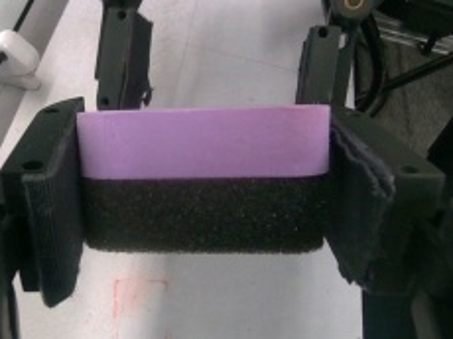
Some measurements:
Q1. How far back from the lens is the purple eraser in millimetres?
A1. 86

Q2. For a two-finger grasp, how wide is the purple eraser in millimetres?
A2. 14

Q3. What's the end-to-end length of the purple eraser in millimetres?
A3. 51

